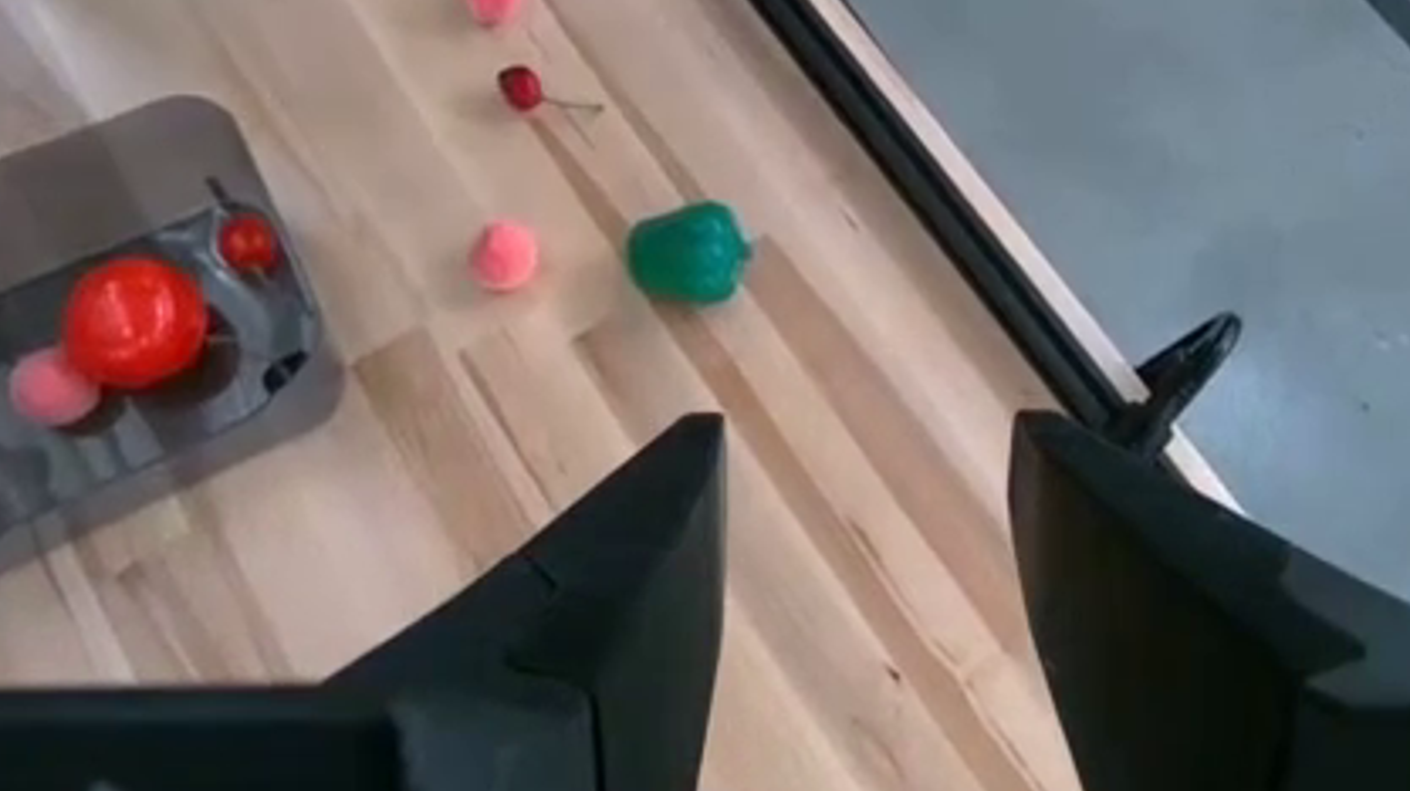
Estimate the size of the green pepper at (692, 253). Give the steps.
Physical size ≈ 5.9 cm
Endpoints: (627, 253), (748, 253)
Size in pixels = 748 − 627 = 121 px
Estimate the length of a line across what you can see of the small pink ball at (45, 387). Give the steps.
Physical size ≈ 3.3 cm
Endpoints: (20, 361), (77, 419)
Size in pixels = √((77 − 20)² + (419 − 361)²) = 81 px
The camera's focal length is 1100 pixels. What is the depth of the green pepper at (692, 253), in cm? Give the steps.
Distance from the camera = focal length × physical size ÷ size in pixels = 1100 × 5.9 ÷ 121 = 53.6 cm
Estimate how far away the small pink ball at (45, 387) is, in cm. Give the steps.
Distance from the camera = focal length × physical size ÷ size in pixels = 1100 × 3.3 ÷ 81 = 44.8 cm
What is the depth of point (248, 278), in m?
0.516
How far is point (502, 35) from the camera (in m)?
0.584
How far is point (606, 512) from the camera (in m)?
0.082
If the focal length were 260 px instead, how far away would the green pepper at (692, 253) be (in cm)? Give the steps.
Distance from the camera = focal length × physical size ÷ size in pixels = 260 × 5.9 ÷ 121 = 12.7 cm
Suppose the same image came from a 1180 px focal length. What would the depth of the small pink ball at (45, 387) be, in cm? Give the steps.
Distance from the camera = focal length × physical size ÷ size in pixels = 1180 × 3.3 ÷ 81 = 48.1 cm
